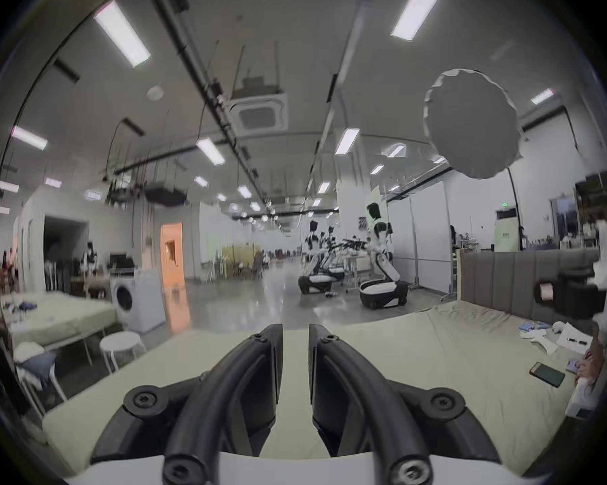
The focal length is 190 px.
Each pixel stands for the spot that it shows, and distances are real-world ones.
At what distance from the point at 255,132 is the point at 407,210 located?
3424 millimetres

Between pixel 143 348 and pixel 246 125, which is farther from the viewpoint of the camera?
pixel 246 125

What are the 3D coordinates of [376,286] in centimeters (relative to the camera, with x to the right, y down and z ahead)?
(107.9, 64.5, 266.0)

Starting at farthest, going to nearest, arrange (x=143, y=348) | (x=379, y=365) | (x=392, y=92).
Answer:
(x=392, y=92)
(x=143, y=348)
(x=379, y=365)

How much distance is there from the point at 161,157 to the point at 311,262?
489.1 centimetres

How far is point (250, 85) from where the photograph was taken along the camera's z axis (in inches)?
145.87

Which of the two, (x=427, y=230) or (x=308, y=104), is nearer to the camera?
(x=427, y=230)

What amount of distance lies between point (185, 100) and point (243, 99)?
113.96 inches

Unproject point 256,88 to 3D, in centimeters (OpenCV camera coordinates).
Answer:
(-74.2, -250.6, 239.7)

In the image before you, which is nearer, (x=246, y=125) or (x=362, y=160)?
(x=246, y=125)

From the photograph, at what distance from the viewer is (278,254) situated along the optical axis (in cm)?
805.2

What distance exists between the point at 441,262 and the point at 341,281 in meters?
2.887

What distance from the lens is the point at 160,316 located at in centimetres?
216.1

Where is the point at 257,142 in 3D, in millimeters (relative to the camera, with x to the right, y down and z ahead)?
(-1737, -3821, 6546)

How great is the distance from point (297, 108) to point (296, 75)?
4.341 feet

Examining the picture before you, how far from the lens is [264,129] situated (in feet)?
10.780

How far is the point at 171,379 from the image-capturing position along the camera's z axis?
0.506 meters

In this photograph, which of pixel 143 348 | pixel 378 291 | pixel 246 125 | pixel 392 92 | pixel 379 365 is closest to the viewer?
pixel 379 365

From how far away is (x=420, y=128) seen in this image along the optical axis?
18.656 feet

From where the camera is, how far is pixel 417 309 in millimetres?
2268

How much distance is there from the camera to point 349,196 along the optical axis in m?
6.429

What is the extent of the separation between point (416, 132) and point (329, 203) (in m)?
4.989

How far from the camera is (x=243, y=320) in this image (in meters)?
2.686
